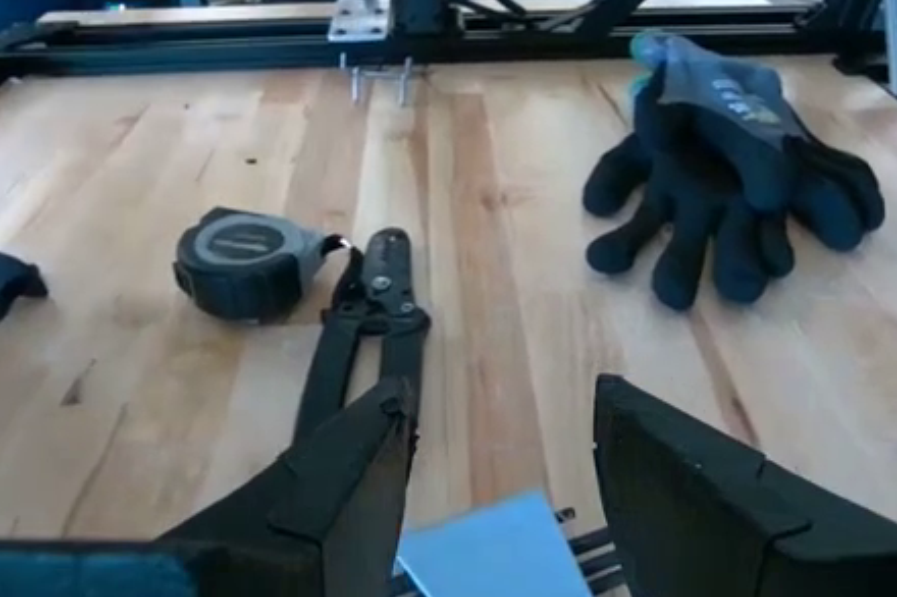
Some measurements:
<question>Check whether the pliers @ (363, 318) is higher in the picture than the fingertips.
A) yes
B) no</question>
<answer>A</answer>
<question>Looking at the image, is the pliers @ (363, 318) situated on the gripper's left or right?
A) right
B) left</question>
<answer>B</answer>
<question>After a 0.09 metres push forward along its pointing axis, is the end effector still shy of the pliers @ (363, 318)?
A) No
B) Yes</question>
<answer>B</answer>
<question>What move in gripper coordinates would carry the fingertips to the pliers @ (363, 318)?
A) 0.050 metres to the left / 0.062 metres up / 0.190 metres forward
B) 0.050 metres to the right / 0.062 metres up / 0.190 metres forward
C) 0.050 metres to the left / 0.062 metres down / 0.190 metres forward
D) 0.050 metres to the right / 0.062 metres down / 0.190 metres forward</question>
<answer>C</answer>
